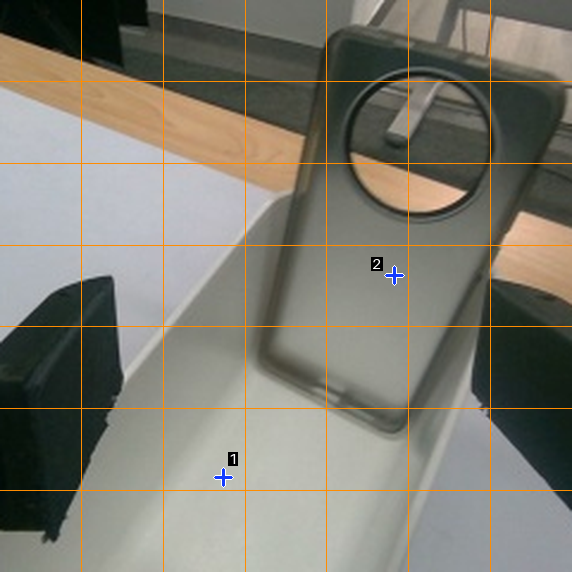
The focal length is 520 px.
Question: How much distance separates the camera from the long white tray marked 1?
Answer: 23.6 centimetres

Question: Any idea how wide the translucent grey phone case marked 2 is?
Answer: 8.1 centimetres

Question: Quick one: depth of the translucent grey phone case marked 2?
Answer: 21.2 centimetres

